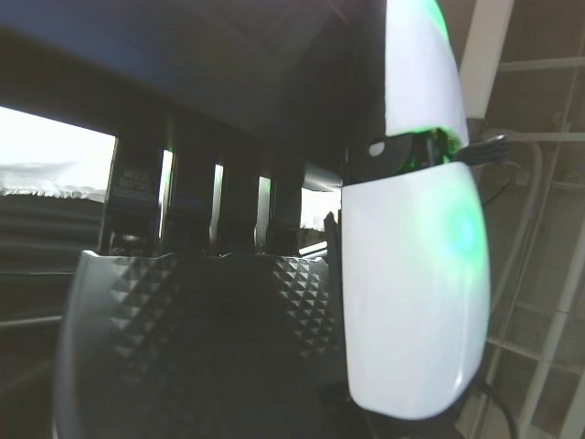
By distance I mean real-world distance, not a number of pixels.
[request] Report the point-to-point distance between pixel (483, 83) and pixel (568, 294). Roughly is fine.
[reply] 4 feet
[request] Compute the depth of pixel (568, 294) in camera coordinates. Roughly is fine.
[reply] 6 feet
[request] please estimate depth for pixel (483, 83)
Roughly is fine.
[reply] 5 feet
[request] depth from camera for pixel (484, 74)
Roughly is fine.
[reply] 5 feet
